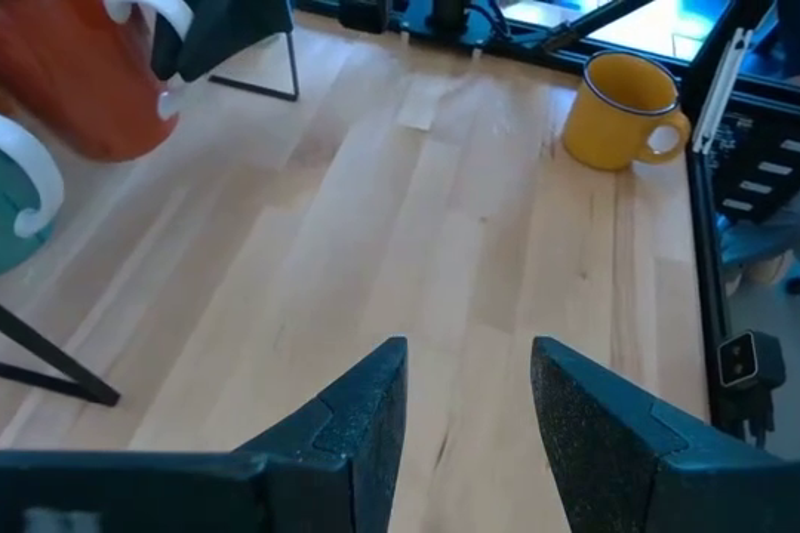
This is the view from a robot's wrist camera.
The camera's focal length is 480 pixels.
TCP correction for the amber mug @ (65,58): 19cm to the left / 7cm up.
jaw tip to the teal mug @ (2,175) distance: 27cm.
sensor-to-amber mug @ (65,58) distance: 24cm.
